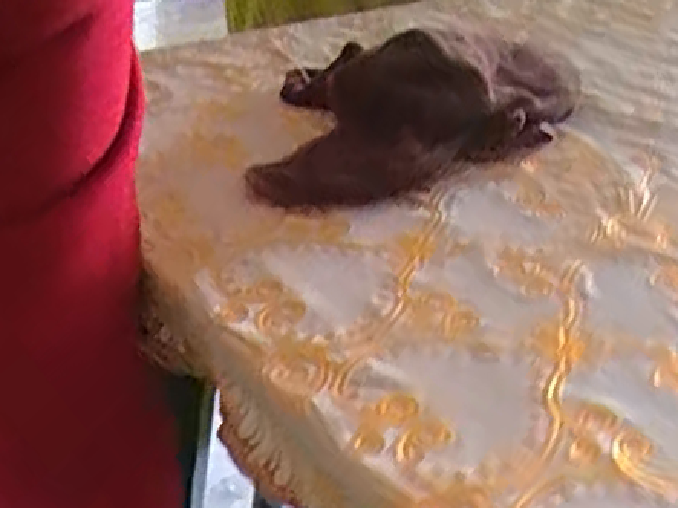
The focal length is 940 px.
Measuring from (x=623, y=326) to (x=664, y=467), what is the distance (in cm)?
6.7

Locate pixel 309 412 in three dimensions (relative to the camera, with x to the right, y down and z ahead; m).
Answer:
(-0.008, 0.045, 0.268)

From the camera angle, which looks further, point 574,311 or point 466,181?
point 466,181

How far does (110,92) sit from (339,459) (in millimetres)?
126

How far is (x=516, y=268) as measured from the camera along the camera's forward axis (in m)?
0.34

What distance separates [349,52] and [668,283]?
0.615 feet

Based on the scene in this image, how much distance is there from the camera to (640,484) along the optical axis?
0.816 ft

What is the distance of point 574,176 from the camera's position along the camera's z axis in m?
0.40

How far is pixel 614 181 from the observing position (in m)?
0.40

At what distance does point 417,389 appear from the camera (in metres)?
0.28

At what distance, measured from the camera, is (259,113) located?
0.44 meters

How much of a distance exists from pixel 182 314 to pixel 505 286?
112 mm

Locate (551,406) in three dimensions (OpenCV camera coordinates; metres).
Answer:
(0.063, 0.045, 0.273)

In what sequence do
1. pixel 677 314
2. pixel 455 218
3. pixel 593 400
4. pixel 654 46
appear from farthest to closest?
1. pixel 654 46
2. pixel 455 218
3. pixel 677 314
4. pixel 593 400

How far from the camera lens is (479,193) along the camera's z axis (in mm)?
383

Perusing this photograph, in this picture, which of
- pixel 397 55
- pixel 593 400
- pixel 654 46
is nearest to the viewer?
pixel 593 400

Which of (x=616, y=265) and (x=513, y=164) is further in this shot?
(x=513, y=164)

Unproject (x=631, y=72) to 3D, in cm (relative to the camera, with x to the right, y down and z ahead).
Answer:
(16.8, -10.4, 53.2)

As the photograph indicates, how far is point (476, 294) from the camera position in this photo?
0.32 metres

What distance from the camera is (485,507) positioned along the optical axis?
9.34 inches

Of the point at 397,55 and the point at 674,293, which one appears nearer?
the point at 674,293

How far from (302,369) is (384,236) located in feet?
0.28

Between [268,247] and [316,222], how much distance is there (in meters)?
0.03
